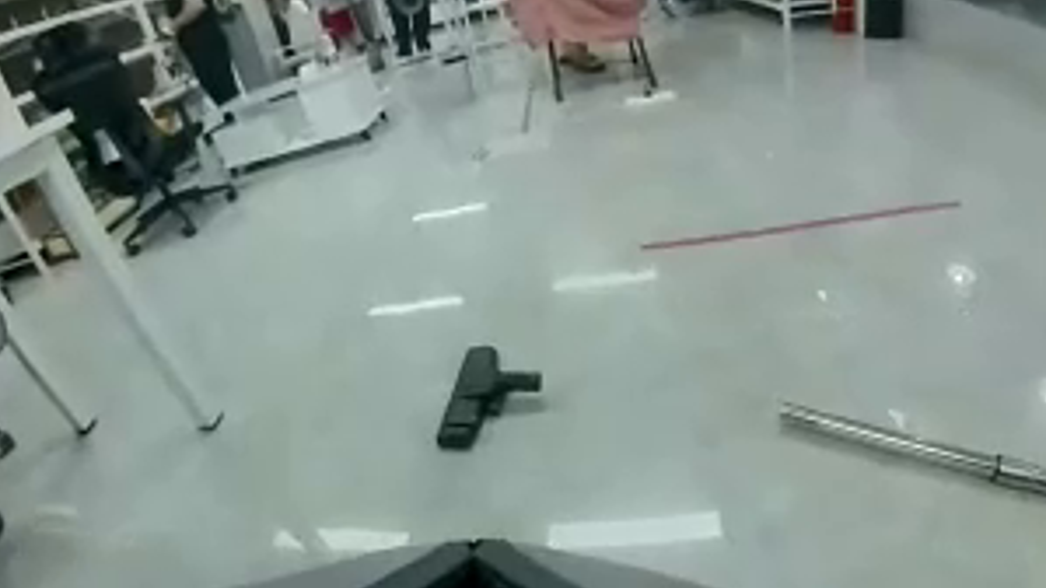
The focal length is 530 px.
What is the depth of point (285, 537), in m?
0.872
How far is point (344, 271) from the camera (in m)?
1.678
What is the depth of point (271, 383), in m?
1.266
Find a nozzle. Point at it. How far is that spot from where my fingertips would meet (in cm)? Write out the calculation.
Where the fingertips would meet: pixel (447, 530), depth ≈ 10.7 cm
Nozzle: pixel (488, 397), depth ≈ 100.0 cm
Ahead = object depth - fingertip depth = 100.0 - 10.7 = 89.3 cm
Right of the fingertips ≈ 2.2 cm
Down from the fingertips ≈ 16.7 cm
Distance = sqrt(ahead^2 + right^2 + down^2) = sqrt(89.3^2 + 2.2^2 + 16.7^2) = 90.9 cm
